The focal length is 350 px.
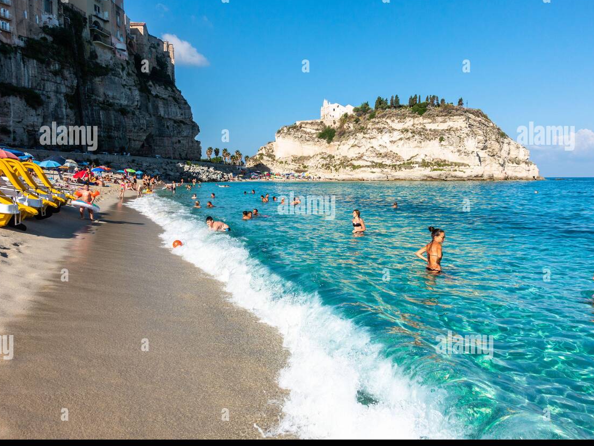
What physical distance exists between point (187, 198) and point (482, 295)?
116 ft

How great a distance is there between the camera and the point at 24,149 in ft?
153

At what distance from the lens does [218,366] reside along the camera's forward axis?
481cm

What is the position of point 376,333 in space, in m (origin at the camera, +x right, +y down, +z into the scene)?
(1.29, 1.80, 5.53)

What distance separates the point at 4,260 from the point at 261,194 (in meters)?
42.2

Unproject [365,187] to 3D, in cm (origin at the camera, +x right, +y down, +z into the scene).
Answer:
(1349, -687, 6789)

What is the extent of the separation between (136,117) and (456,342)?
255 ft

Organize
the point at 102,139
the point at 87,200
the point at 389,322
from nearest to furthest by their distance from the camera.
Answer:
the point at 389,322, the point at 87,200, the point at 102,139

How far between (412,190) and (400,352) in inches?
2311

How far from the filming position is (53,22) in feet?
188

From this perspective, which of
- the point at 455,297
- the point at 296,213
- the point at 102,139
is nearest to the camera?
the point at 455,297

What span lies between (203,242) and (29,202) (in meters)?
6.30

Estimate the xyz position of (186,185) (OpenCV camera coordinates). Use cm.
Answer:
(-1972, -659, 6242)

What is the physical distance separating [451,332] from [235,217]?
758 inches

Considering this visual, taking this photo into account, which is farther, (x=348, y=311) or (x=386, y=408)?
(x=348, y=311)

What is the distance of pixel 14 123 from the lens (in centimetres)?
4777

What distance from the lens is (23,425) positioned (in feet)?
10.8

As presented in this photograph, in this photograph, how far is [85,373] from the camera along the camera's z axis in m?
4.31

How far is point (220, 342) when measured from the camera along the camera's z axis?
5551 millimetres

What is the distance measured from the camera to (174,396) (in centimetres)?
403

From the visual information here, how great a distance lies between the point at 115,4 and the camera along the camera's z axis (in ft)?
238

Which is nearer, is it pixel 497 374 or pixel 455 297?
pixel 497 374

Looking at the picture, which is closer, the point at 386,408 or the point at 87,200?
the point at 386,408
